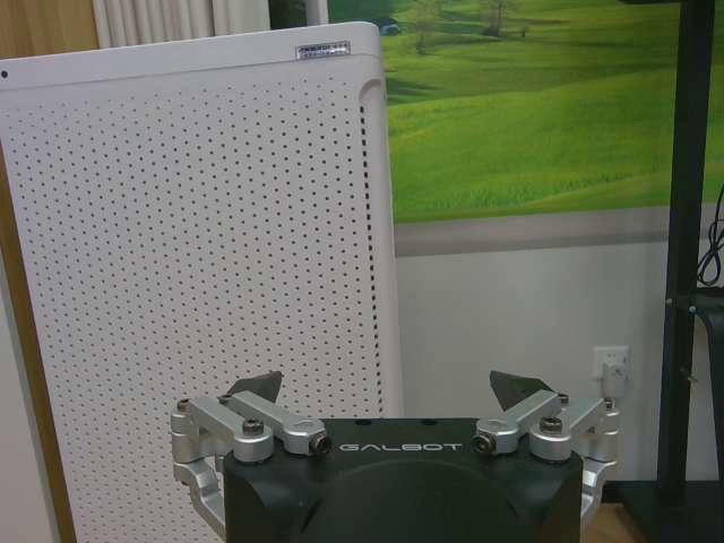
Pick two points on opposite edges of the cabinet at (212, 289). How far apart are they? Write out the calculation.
Real size ≈ 54.4 cm
Edges: (33, 308), (394, 270)
Apparent size = √((394 − 33)² + (308 − 270)²) = 363 px
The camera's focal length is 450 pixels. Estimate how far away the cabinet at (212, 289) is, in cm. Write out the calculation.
Distance from the camera = focal length × real size ÷ apparent size = 450 × 54.4 ÷ 363 = 67.4 cm
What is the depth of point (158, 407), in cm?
67.5
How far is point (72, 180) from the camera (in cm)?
62.2
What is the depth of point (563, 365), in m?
1.13
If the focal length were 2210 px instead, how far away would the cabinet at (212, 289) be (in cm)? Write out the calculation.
Distance from the camera = focal length × real size ÷ apparent size = 2210 × 54.4 ÷ 363 = 331.2 cm
